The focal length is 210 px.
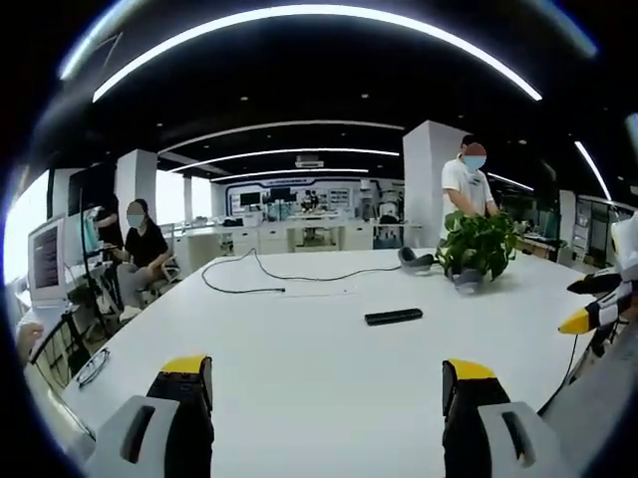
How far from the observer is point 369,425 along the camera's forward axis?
210 millimetres

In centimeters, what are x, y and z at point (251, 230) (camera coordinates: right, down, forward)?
(-101.3, -33.2, 260.1)

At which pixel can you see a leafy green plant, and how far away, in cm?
[477, 249], 62.4 cm

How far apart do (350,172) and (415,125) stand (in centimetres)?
222.3

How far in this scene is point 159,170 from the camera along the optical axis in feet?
9.930

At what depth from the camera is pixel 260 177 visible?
4.971 metres

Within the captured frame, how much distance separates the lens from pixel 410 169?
3243mm

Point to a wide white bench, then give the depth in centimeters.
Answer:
(299, 368), 33.1 centimeters

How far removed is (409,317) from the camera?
480mm

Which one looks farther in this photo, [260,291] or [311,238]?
[311,238]

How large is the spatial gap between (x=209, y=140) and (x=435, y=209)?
13.585ft

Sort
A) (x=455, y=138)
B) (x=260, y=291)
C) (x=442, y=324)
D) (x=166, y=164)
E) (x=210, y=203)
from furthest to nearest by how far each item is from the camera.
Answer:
(x=210, y=203) > (x=166, y=164) > (x=455, y=138) > (x=260, y=291) > (x=442, y=324)

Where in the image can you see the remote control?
(393, 317)

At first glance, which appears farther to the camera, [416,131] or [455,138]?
[416,131]

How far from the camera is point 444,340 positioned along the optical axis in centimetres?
37.7

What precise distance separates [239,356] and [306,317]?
20.4 cm

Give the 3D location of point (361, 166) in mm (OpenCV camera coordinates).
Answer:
(793, -2222, 4871)

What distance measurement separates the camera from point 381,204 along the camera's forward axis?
130.92 inches

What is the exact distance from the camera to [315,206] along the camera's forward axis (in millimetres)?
4672

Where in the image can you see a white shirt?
[469,189]

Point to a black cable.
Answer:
[275,276]

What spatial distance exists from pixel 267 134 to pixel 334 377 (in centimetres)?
413.8
